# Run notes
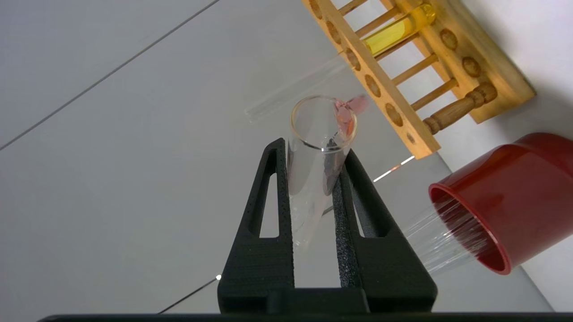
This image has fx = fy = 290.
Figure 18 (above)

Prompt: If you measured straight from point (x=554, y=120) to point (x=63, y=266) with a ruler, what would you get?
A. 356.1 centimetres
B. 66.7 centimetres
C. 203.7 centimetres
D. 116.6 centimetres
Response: B.

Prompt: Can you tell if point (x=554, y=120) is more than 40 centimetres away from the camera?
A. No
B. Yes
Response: A.

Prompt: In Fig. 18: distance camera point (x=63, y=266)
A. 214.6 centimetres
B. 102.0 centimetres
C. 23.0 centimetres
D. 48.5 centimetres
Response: D.

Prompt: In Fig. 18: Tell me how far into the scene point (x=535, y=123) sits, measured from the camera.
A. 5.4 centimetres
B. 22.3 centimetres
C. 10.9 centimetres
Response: B.

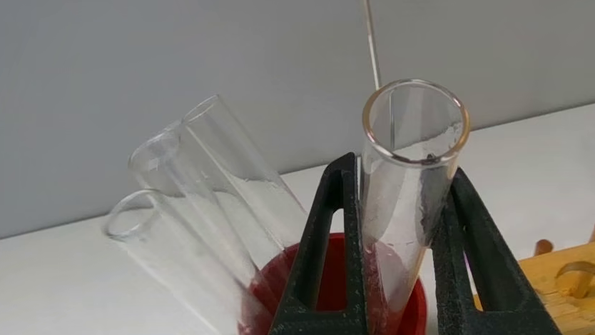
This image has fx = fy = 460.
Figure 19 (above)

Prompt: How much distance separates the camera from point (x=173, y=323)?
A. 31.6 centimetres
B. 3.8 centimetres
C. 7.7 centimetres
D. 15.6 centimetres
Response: A.

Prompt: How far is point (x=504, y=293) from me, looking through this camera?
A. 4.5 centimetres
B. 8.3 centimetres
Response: B.

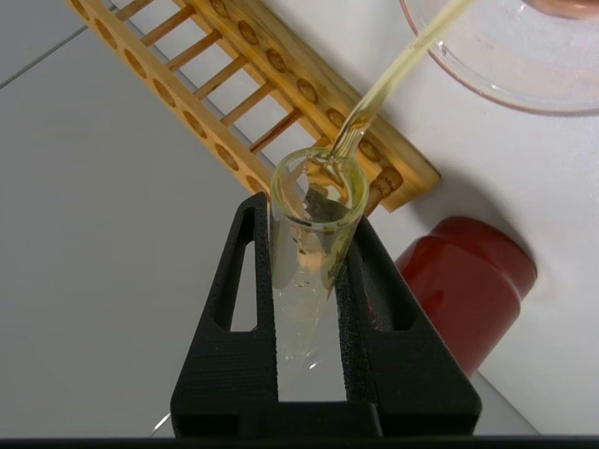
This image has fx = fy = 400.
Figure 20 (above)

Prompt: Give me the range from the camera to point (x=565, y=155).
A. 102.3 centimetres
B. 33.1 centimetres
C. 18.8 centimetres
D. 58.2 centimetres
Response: C.

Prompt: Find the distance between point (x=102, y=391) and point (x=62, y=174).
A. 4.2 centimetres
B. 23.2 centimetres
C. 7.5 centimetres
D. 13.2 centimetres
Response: B.

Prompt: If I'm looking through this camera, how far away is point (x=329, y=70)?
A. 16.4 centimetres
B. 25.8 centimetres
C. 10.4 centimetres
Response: B.

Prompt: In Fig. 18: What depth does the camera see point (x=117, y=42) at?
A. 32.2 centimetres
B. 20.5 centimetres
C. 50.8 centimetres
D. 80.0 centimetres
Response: C.

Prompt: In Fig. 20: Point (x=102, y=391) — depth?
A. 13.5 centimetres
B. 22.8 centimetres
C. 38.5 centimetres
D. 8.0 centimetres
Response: C.

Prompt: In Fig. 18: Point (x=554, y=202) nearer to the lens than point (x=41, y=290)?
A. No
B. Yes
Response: B.

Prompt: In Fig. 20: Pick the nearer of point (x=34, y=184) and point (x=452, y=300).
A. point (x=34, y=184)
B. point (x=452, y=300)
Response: B.

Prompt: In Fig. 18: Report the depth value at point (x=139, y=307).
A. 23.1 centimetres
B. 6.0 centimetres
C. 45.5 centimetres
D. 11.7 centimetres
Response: C.

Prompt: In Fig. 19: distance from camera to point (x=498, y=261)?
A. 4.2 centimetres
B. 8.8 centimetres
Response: B.

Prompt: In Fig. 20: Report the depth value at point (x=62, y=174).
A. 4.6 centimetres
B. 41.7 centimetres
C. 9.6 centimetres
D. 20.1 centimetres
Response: B.

